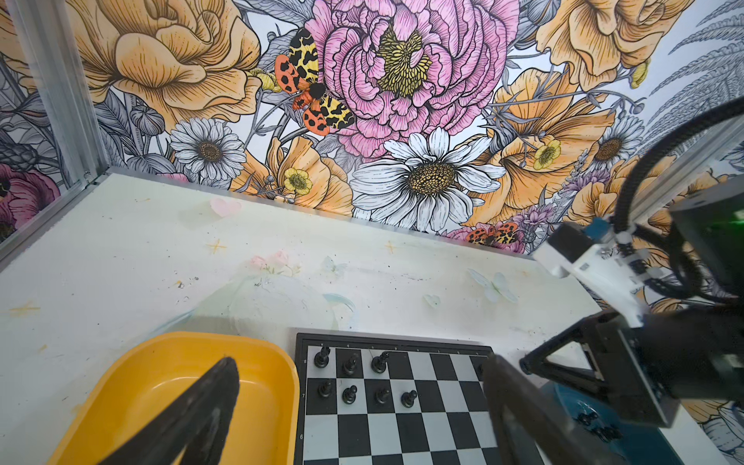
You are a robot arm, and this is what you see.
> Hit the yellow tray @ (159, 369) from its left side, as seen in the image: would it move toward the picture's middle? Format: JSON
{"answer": "yes"}
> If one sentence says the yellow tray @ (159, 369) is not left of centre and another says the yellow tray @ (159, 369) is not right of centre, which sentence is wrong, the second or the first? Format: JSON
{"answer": "the first"}
